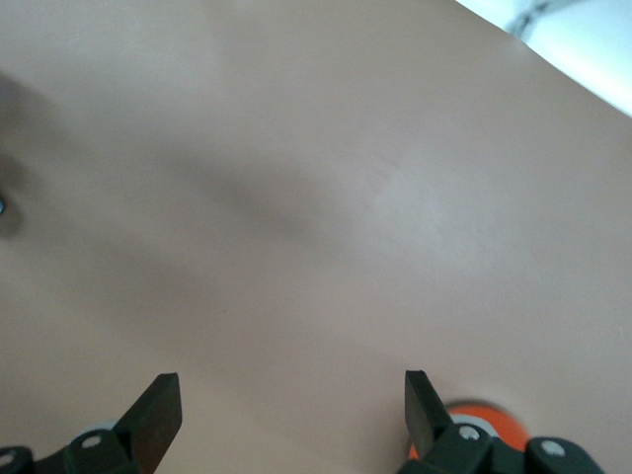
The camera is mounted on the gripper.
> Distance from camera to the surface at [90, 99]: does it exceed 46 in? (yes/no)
No.
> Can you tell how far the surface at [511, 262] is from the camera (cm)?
52.0 cm.
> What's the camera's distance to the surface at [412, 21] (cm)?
48.4 cm.
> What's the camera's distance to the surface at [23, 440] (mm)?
607 mm.
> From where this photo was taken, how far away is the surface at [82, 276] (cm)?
56.2 cm.
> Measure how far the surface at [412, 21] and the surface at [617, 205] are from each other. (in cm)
36.3 cm.
